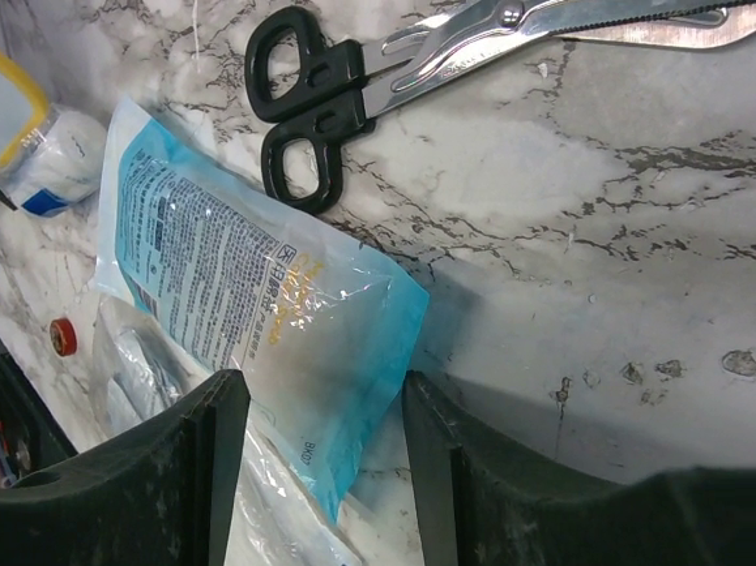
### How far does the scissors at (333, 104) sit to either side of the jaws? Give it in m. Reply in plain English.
Looks like 0.004 m right.

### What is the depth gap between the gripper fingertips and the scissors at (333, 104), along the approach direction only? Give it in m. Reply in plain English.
Close to 0.058 m.

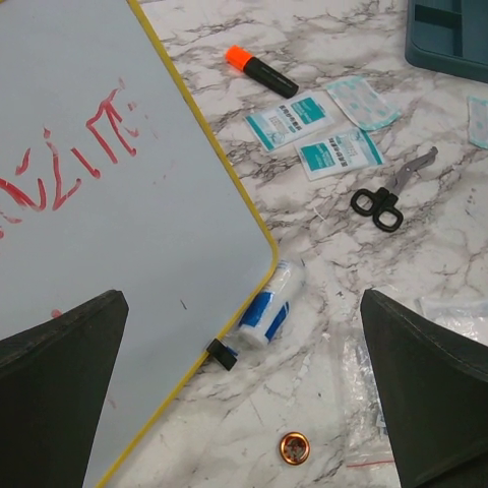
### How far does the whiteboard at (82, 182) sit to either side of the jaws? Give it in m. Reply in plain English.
Looks like 0.104 m left.

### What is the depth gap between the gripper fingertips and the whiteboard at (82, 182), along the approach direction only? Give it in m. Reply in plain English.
Close to 0.108 m.

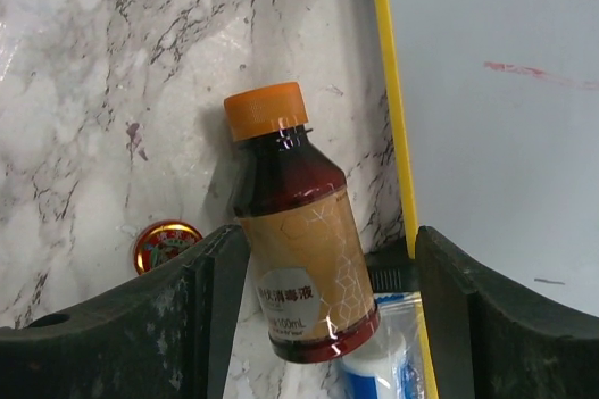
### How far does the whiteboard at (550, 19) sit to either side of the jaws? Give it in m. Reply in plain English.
Looks like 0.081 m right.

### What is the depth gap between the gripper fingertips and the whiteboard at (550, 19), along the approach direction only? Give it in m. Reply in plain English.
Close to 0.068 m.

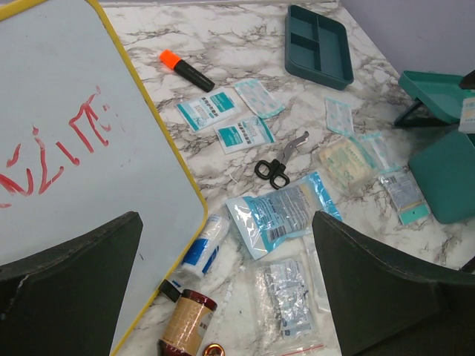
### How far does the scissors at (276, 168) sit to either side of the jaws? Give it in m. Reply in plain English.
Looks like 0.067 m right.

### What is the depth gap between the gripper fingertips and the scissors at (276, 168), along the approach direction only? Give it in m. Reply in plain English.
Close to 0.244 m.

